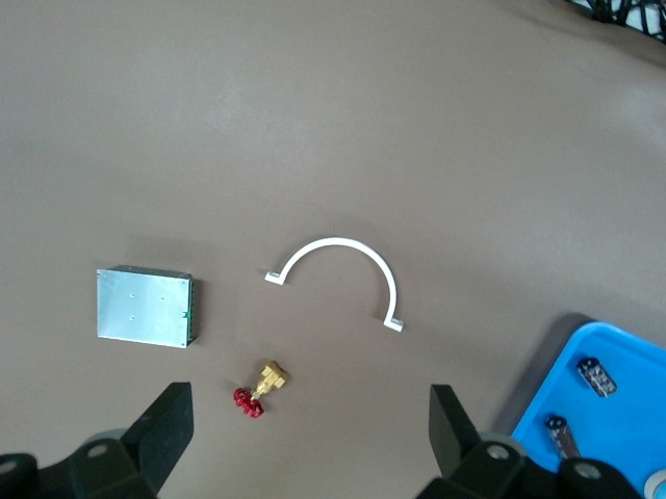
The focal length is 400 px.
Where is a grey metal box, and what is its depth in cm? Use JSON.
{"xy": [144, 304], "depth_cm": 55.2}
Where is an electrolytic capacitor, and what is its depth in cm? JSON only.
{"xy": [590, 368], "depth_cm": 52.2}
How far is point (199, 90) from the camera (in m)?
0.538
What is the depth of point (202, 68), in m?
0.533
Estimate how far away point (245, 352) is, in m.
0.592
